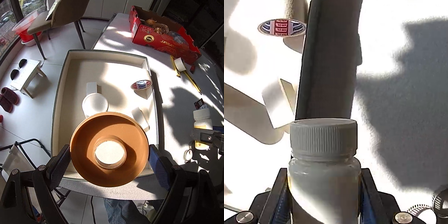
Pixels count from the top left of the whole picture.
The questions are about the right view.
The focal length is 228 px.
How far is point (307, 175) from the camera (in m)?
0.09
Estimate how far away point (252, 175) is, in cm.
24.7
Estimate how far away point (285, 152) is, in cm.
23.9
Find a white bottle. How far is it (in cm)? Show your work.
Position in the image: (324, 196)
Edges: (288, 185), (360, 185)
Span in pixels = 360 - 288 = 72 px
Physical span ≈ 3.2 cm
Distance from the camera = focal length × physical span / span in pixels = 228 × 3.2 / 72 = 10.1 cm
